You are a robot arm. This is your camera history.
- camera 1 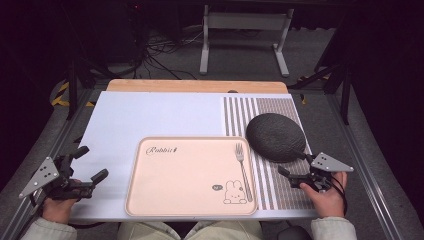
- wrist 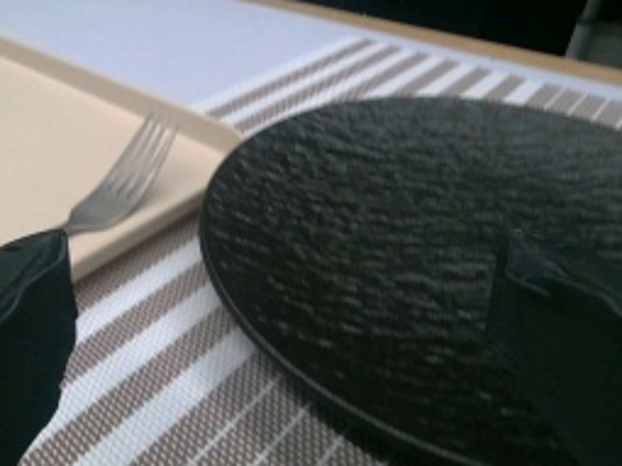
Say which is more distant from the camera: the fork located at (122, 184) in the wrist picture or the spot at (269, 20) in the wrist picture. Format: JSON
{"estimate": "spot at (269, 20) in the wrist picture"}
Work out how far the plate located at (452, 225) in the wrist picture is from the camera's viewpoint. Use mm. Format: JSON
{"estimate_mm": 220}
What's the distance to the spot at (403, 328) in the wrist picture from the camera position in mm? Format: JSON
{"estimate_mm": 169}
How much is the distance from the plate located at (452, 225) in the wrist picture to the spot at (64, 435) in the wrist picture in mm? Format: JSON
{"estimate_mm": 159}
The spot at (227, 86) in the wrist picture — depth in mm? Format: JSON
{"estimate_mm": 342}
